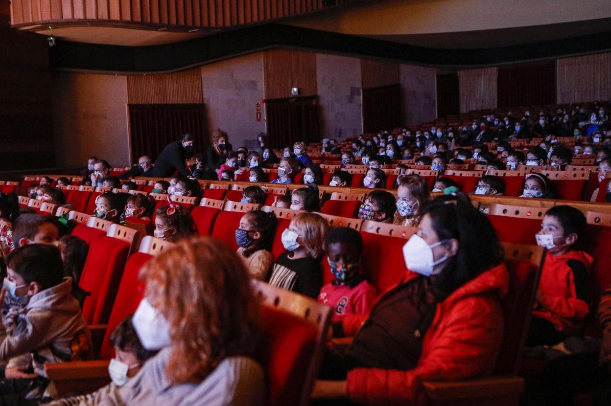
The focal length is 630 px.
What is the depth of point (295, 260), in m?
2.736
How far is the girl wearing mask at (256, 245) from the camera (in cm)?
326.2
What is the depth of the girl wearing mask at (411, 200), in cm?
348.4
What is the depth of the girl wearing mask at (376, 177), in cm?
563.3
